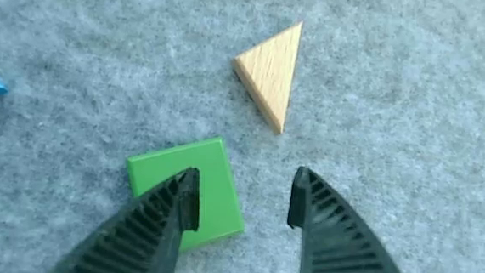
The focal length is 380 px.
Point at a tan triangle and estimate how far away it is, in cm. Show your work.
Location: (265, 68)
Opposite edges: (235, 68), (291, 78)
Apparent span = sqrt((291 - 235)^2 + (78 - 68)^2) = 57 px
Physical span: about 2.3 cm
Depth = focal length * physical span / apparent span = 380 * 2.3 / 57 = 15.3 cm
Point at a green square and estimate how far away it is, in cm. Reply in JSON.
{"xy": [222, 221], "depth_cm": 13.6}
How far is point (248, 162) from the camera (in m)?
0.15
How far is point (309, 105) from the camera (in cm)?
16.1
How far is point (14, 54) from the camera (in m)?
0.14
